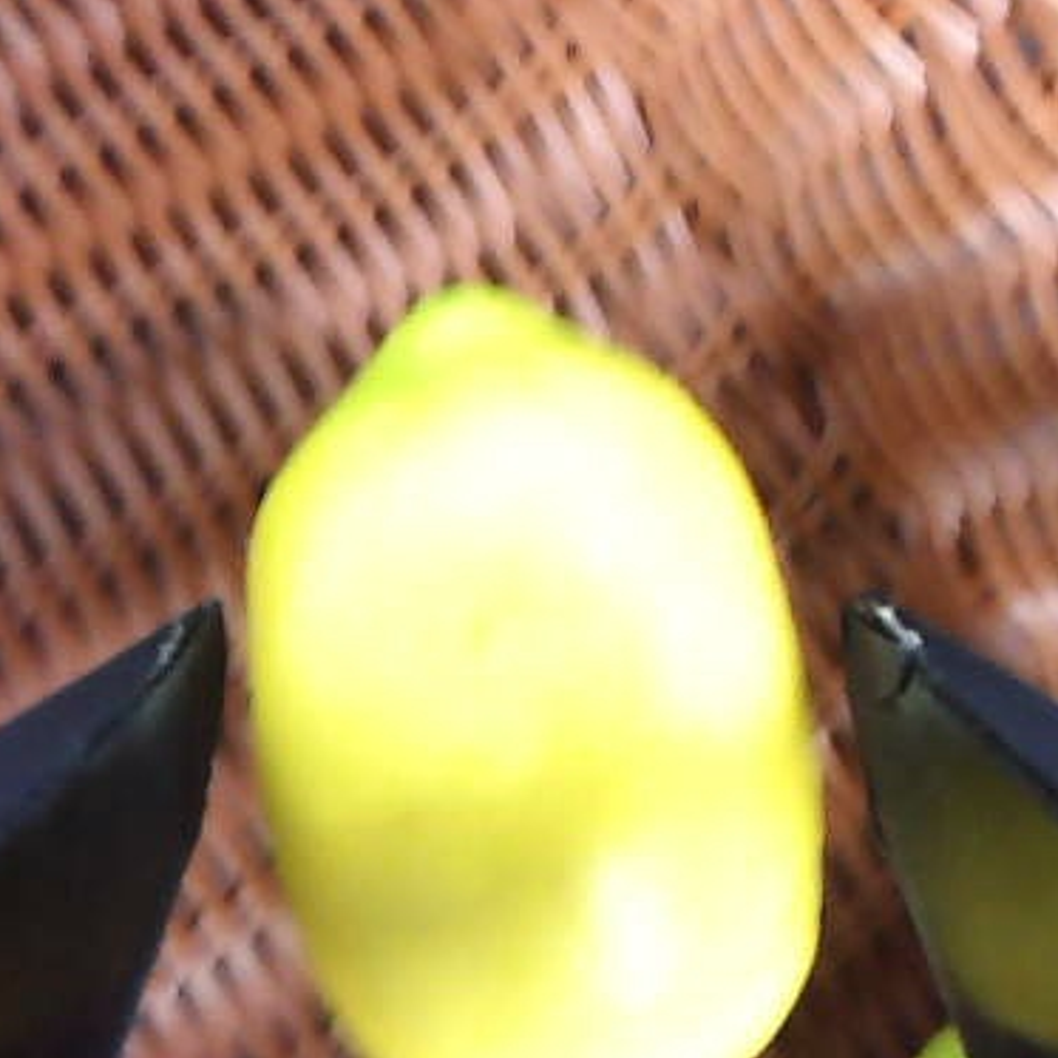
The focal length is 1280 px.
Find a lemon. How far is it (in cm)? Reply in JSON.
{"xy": [540, 778], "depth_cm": 10.2}
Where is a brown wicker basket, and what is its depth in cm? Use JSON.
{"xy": [86, 52], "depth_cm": 17.1}
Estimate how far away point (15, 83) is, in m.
0.170
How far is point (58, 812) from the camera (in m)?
0.080
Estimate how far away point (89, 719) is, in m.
0.089
